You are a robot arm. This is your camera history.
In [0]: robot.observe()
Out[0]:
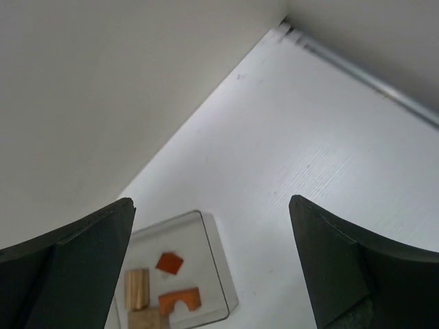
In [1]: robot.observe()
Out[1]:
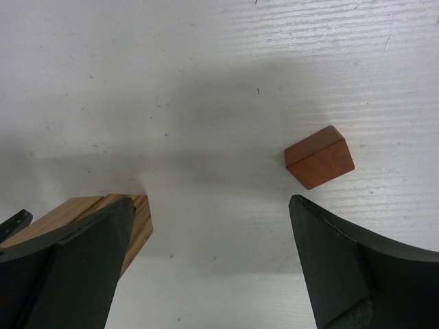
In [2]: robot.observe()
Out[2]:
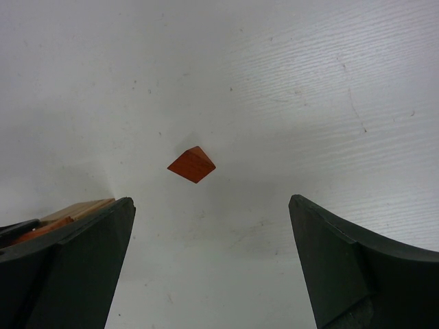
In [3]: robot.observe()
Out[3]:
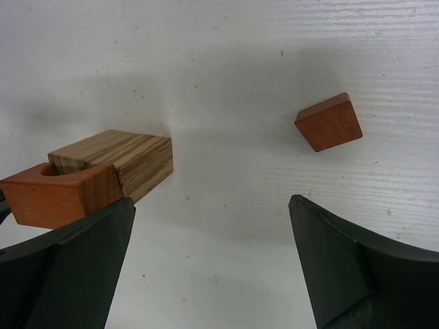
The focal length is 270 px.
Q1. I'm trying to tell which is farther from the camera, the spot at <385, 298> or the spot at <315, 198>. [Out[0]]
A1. spot at <315, 198>

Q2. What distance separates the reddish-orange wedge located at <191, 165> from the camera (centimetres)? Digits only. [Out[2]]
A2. 26.3

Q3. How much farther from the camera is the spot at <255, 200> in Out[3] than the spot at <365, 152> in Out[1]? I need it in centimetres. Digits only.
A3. 5.6

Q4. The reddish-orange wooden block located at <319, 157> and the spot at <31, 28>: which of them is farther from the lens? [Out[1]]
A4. spot at <31, 28>

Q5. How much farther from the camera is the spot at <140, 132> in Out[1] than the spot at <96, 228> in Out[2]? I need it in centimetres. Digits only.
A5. 6.2

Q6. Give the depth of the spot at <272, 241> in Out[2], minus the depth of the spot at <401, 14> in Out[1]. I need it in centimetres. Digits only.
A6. 15.3

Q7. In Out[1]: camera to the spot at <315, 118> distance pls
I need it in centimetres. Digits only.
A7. 14.6

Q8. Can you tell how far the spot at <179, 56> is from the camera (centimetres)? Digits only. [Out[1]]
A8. 14.7

